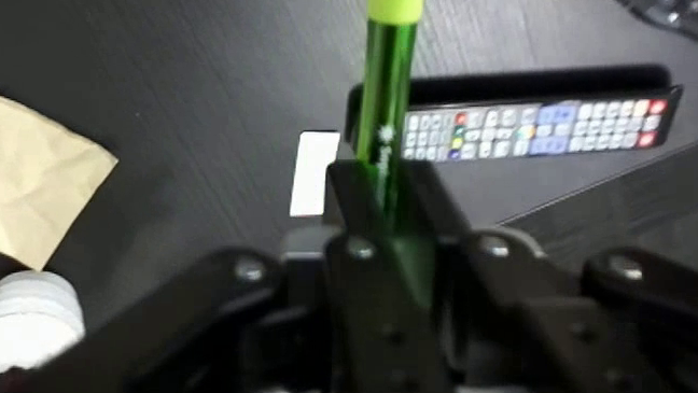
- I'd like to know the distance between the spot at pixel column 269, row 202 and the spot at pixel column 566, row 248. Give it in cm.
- Around 181.8 centimeters.
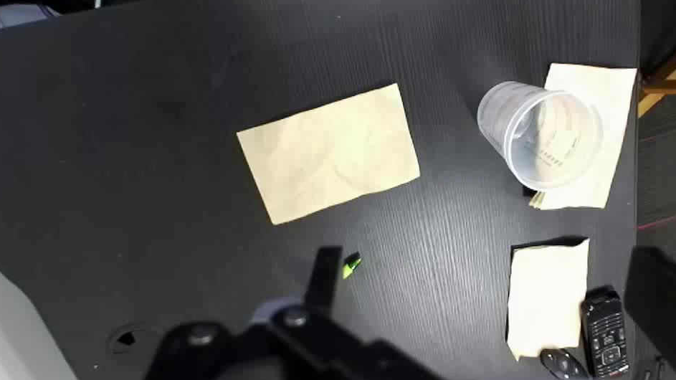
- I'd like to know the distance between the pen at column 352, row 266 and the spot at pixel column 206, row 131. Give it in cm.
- Around 21.4 centimeters.
